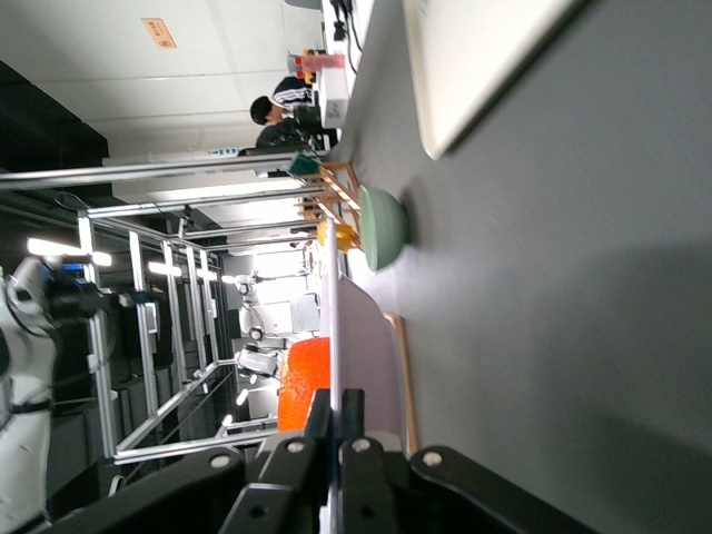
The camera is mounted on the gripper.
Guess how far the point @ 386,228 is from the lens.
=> 60.4 cm
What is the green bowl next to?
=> A wooden rack.
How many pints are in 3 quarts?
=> There are 6 pints in 3 quarts.
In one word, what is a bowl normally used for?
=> Eating
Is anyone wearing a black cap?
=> Yes, one person is.
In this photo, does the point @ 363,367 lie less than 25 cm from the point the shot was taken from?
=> Yes
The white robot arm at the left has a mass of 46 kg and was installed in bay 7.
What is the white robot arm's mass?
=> The white robot arm's mass is 46 kg.
